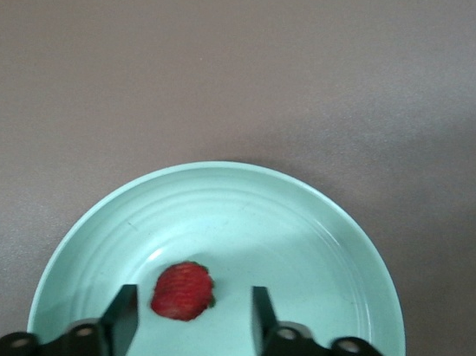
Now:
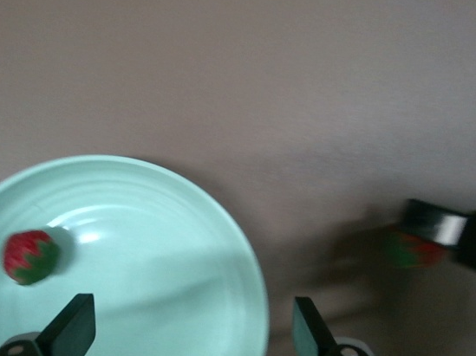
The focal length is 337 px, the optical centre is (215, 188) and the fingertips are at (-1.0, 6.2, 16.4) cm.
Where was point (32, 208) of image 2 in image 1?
[126, 226]
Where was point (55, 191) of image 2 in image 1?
[149, 206]
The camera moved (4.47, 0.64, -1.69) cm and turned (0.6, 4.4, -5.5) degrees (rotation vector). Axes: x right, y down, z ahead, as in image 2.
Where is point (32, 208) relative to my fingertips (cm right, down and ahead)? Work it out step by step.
Match in image 1: (126, 226)
Lens distortion: small
Without the rotation = (126, 226) rotated by (-0.6, -4.4, 5.5) degrees = (94, 220)
Shift in x = 94 − 32 = 62 px
Pixels from centre = 94 − 215 = -121 px
Depth = (focal length × move right − pixels from centre × move ahead) / shift = (337 × 4.47 − (-121) × (-1.69)) / 62 = (1506.39 − 204.49) / 62 = 1301.9 / 62 = 21.0 cm
Right of the camera = (x − centre x) × depth / focal length = (32 − 215) × 21.0 / 337 = -11.4 cm
Down from the camera = (y − centre y) × depth / focal length = (208 − 188) × 21.0 / 337 = 1.2 cm
From the fingertips = (right, down, depth) − fingertips = (-11.4, 1.2, 21.0) − (-1.0, 6.2, 16.4) = (-10.4, -5.0, 4.6) cm
Would closing now pinch that exact spot? no
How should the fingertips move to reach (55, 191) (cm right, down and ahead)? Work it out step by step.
Match in image 1: (149, 206)
Lens distortion: small
Without the rotation = (149, 206) rotated by (-0.6, -4.4, 5.5) degrees = (120, 202)
Shift in x = 120 − 55 = 65 px
Pixels from centre = 120 − 215 = -95 px
Depth = (focal length × move right − pixels from centre × move ahead) / shift = (337 × 4.47 − (-95) × (-1.69)) / 65 = (1506.39 − 160.55) / 65 = 1345.84 / 65 = 20.7 cm
Right of the camera = (x − centre x) × depth / focal length = (55 − 215) × 20.7 / 337 = -9.8 cm
Down from the camera = (y − centre y) × depth / focal length = (191 − 188) × 20.7 / 337 = 0.2 cm
From the fingertips = (right, down, depth) − fingertips = (-9.8, 0.2, 20.7) − (-1.0, 6.2, 16.4) = (-8.8, -6.0, 4.3) cm
Would closing now pinch that exact spot? no
